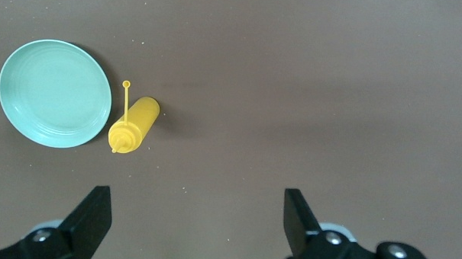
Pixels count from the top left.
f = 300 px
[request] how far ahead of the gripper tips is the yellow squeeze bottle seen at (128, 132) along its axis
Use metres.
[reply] Approximately 0.239 m.
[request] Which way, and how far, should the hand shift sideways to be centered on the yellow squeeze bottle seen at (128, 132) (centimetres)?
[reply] Roughly 11.1 cm left for the yellow squeeze bottle seen at (128, 132).
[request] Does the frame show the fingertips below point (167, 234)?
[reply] No.
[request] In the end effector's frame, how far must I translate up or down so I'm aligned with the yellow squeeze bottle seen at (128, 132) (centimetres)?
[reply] The TCP, moving up or down in the tool frame to center on the yellow squeeze bottle seen at (128, 132), needs to go 2.9 cm down.
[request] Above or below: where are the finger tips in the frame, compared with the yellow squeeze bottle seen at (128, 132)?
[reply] In the frame, the finger tips are below the yellow squeeze bottle seen at (128, 132).
